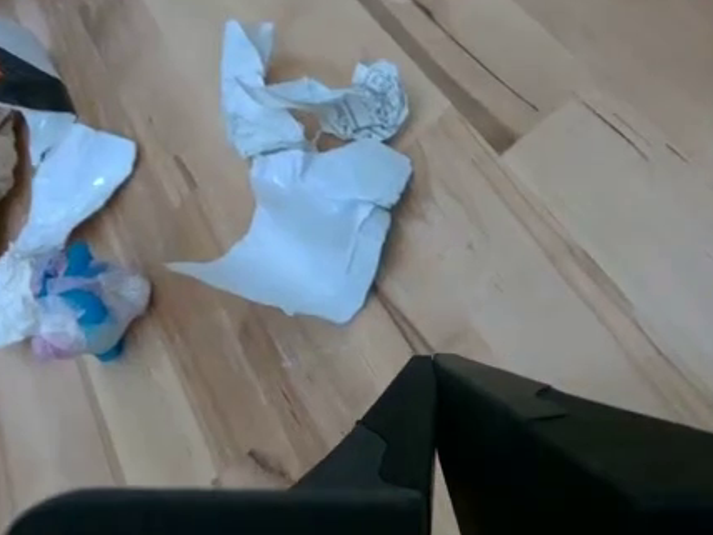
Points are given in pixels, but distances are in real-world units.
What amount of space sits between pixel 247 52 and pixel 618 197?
17.6 cm

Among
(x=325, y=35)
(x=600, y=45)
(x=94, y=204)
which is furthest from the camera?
(x=94, y=204)

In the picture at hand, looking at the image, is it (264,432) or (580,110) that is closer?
(580,110)

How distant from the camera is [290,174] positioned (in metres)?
0.219

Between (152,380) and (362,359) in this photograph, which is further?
(152,380)

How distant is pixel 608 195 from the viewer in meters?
0.181

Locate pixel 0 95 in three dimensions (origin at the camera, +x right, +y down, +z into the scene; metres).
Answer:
(-0.200, -0.096, 0.312)

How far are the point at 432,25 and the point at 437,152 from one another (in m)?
0.059

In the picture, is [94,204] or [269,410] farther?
[94,204]

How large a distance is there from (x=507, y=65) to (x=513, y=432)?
0.179 metres

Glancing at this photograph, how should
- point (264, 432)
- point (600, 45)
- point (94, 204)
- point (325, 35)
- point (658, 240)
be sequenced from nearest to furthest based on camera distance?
point (658, 240), point (600, 45), point (264, 432), point (325, 35), point (94, 204)

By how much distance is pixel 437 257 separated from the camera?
206 millimetres

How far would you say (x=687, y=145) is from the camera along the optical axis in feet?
0.565

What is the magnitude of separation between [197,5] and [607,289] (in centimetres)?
26.6

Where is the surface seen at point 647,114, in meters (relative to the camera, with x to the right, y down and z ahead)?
(0.100, -0.052, 0.180)

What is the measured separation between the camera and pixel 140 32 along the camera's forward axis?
32.7 centimetres

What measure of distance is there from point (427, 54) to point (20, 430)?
0.287 metres

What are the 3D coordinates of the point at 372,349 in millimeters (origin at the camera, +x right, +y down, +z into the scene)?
(6, 32, 210)

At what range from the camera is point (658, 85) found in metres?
0.181

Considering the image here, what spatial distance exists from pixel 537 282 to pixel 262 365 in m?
0.120

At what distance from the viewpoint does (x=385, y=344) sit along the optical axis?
0.682 ft

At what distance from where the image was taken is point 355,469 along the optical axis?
62 mm

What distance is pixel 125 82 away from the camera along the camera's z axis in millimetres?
322
